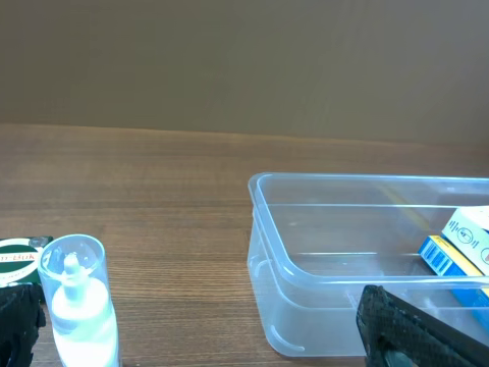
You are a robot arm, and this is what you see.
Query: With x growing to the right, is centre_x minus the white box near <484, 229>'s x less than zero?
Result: yes
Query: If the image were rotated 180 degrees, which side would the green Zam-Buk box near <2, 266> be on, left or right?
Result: right
